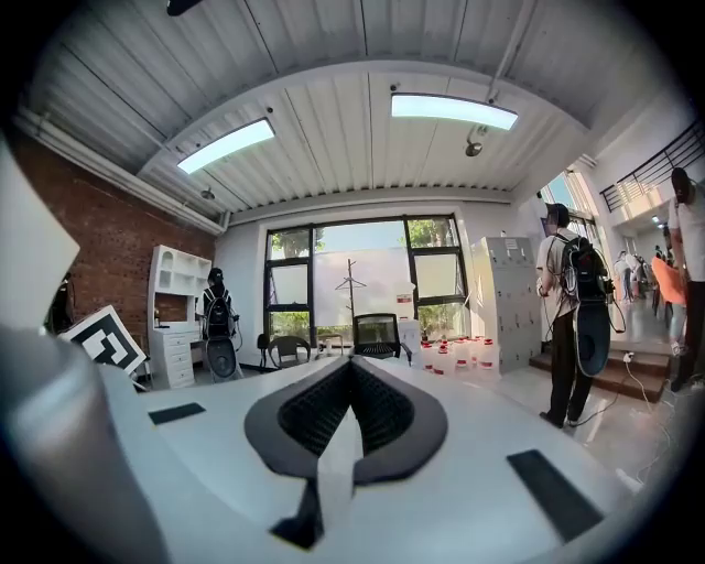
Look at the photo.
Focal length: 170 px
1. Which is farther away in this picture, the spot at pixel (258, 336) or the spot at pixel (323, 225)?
The spot at pixel (323, 225).
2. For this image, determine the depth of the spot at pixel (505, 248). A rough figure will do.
About 6 feet.
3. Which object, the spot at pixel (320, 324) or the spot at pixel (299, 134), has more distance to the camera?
The spot at pixel (320, 324).
